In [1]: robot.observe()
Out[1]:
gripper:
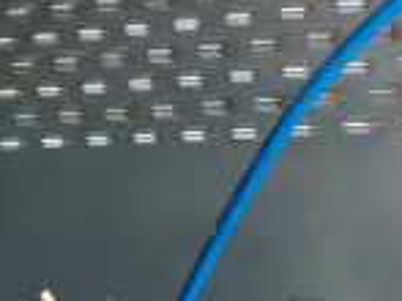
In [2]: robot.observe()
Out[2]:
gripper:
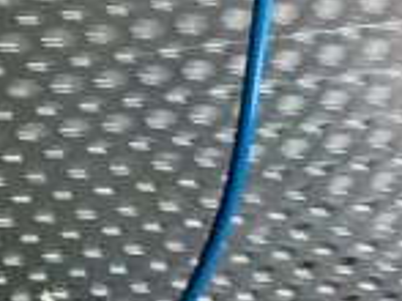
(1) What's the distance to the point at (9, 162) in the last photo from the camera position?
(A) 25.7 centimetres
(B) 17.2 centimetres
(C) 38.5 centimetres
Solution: C
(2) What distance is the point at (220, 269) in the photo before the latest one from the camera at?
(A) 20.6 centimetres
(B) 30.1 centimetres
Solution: B
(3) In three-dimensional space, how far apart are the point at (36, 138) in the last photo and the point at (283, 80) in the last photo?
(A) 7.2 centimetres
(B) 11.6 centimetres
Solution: B
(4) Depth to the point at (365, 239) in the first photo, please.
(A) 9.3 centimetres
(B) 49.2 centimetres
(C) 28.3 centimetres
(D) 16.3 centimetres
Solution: C
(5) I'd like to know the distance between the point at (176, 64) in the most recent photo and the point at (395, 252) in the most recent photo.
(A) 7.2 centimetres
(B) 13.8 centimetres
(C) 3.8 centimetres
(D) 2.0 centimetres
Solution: B
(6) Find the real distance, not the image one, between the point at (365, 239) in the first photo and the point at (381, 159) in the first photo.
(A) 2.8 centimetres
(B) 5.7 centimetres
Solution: A
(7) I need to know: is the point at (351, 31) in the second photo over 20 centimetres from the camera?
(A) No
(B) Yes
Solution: B
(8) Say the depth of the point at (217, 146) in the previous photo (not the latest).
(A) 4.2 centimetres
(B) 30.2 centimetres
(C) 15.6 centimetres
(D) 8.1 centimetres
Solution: B
